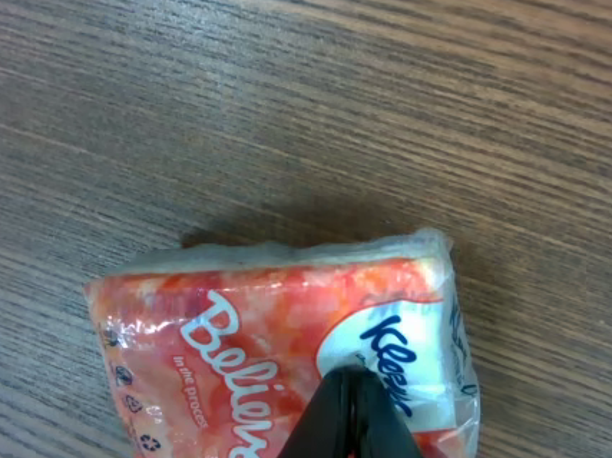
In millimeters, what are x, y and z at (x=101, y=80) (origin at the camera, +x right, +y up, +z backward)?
(-52, 38, -124)

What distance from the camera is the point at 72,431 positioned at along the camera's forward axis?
0.143m

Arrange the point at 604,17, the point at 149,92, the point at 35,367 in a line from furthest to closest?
the point at 35,367 → the point at 149,92 → the point at 604,17

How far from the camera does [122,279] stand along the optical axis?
0.308ft

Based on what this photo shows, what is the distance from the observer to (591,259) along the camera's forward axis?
0.323ft

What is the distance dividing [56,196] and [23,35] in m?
0.043

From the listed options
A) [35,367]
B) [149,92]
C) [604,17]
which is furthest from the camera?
[35,367]

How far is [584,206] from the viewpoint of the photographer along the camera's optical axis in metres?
0.097

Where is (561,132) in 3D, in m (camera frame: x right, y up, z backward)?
(0.056, 0.021, -0.097)

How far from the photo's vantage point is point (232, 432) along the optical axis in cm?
9.5

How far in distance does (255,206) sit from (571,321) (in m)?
0.080

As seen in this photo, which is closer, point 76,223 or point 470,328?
point 470,328

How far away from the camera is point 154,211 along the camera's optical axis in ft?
0.411

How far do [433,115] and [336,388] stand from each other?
0.206ft

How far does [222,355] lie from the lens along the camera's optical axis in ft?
0.294

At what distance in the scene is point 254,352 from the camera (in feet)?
0.289

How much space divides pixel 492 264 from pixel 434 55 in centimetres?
5.0

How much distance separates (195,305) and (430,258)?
0.142 ft

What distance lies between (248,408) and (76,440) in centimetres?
7.9

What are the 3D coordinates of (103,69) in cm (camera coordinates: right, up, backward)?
(-5.1, 4.1, -12.4)

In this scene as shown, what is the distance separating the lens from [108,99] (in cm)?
12.4

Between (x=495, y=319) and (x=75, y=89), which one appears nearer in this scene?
(x=495, y=319)

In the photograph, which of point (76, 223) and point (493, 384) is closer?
point (493, 384)
